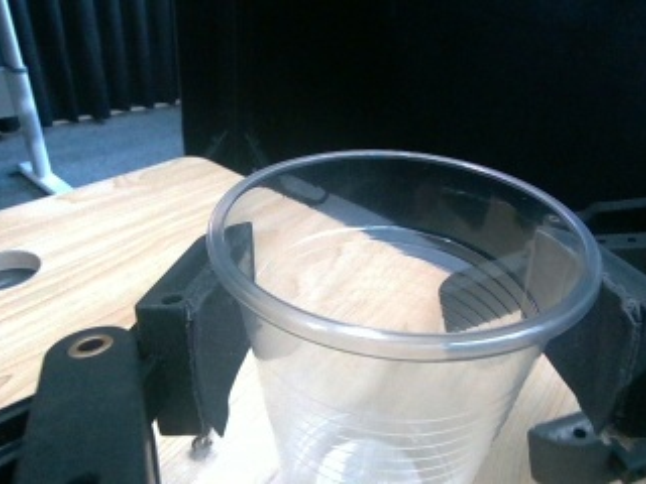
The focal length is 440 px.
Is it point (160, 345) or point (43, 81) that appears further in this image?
point (43, 81)

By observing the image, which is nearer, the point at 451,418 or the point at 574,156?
the point at 451,418

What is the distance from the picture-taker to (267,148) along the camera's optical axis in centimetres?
147.0

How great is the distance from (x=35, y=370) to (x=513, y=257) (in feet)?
0.925

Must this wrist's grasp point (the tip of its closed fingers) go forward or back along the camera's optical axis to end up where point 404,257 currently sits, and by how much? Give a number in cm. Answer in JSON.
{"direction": "forward", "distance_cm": 1.8}

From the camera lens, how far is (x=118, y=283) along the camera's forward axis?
339 mm

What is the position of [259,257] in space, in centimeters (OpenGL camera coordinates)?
(-1.4, -0.3, -9.9)

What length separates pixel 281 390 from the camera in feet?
0.254

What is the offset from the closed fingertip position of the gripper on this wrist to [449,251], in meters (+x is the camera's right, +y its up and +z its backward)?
(0.019, 0.004, -0.012)

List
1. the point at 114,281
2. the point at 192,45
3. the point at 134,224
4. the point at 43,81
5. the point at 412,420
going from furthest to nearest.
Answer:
the point at 43,81, the point at 192,45, the point at 134,224, the point at 114,281, the point at 412,420

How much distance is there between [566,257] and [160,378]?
77 millimetres

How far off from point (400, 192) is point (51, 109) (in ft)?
7.357

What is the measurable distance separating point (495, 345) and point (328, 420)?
32mm

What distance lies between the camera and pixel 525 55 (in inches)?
34.38

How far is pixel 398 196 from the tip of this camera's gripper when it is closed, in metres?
0.025

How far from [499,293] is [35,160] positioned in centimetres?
171.0

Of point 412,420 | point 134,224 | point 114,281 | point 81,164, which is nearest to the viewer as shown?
point 412,420

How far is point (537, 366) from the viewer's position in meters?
0.313

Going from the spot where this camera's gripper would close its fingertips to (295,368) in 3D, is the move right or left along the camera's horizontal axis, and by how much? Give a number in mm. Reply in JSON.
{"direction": "left", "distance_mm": 22}

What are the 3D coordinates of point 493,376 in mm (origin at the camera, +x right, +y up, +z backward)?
(27, -21, -66)

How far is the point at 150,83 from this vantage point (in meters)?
2.172

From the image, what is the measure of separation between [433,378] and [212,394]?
3.9 centimetres

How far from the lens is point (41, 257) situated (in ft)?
1.164

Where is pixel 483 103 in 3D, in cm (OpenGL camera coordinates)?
(36.3, 31.2, -96.2)

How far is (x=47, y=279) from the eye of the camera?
33.5cm

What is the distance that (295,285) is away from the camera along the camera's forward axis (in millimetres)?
119
